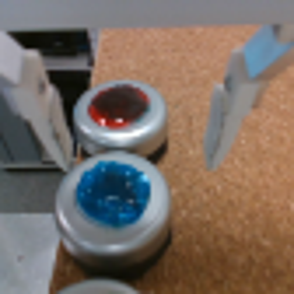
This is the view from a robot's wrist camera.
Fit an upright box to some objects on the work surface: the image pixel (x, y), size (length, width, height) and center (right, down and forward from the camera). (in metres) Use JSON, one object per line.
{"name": "round silver metal tin", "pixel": [99, 250], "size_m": [0.066, 0.065, 0.040], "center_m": [-0.019, 0.042, 0.225]}
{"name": "silver tin with blue gel", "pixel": [113, 208], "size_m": [0.067, 0.064, 0.046], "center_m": [-0.019, 0.040, 0.223]}
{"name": "round silver metal tin", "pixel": [145, 134], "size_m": [0.066, 0.057, 0.039], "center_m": [-0.018, -0.013, 0.275]}

